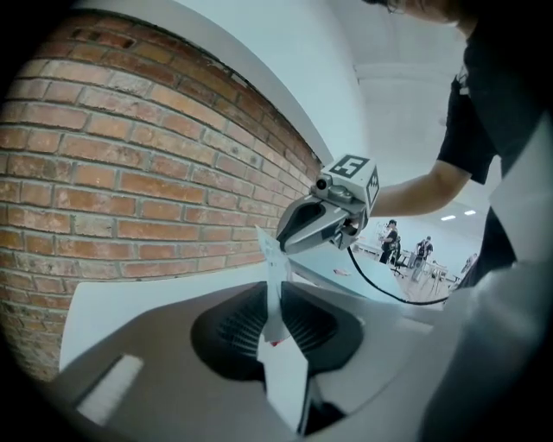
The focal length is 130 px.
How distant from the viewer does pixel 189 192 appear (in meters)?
0.33

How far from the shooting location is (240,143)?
1.322 feet

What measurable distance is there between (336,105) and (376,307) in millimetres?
965

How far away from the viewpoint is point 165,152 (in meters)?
0.25

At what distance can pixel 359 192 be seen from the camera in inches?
6.32

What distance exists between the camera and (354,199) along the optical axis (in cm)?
17.4

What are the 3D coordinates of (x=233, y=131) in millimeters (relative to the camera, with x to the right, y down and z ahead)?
(-136, -294, 370)

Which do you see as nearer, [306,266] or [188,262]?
[188,262]

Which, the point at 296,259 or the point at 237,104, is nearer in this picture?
the point at 237,104

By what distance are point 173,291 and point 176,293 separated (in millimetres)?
15

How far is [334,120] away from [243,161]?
2.021 ft

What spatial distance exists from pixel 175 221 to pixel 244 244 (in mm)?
288

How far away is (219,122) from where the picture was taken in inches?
12.84

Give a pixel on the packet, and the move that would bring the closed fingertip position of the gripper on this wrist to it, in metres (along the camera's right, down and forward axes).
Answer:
(274, 293), offset (-0.009, 0.008, -0.009)

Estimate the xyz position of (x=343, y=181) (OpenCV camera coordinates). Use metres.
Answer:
(0.101, -0.058, 0.176)

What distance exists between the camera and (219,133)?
13.29 inches

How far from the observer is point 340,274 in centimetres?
73.8

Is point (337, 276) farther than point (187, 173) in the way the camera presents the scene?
Yes
